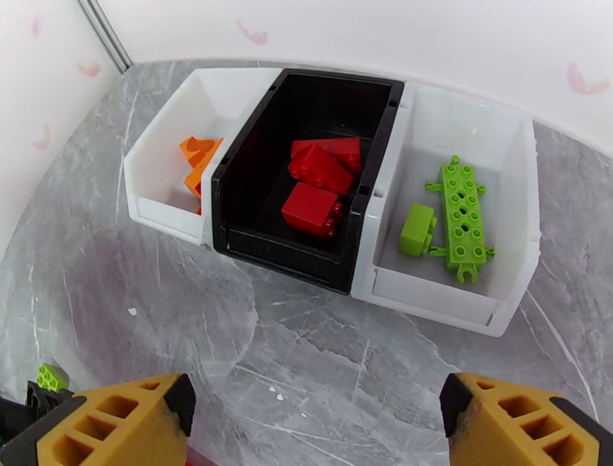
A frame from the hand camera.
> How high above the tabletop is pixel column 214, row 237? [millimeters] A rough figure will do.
40
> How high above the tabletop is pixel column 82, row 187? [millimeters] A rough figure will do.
0
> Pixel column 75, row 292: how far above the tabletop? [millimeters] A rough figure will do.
0
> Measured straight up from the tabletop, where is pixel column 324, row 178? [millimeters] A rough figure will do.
40
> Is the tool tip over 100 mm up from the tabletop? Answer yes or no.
Yes
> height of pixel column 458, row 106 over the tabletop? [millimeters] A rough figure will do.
70
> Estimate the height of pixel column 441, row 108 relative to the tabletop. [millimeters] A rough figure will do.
64
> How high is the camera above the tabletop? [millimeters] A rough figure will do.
255
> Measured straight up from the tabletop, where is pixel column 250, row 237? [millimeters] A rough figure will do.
45
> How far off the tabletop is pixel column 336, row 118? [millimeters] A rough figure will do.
27
